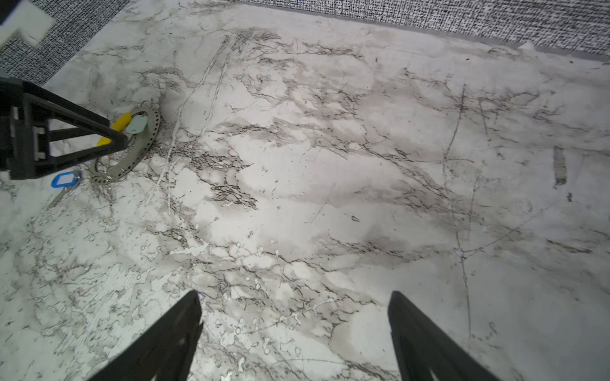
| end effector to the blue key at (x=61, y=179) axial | 23.1cm |
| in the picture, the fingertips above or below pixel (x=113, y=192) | Below |
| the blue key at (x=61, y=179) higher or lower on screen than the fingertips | Higher |
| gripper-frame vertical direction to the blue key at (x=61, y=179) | Down |
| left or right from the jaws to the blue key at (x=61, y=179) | Left |
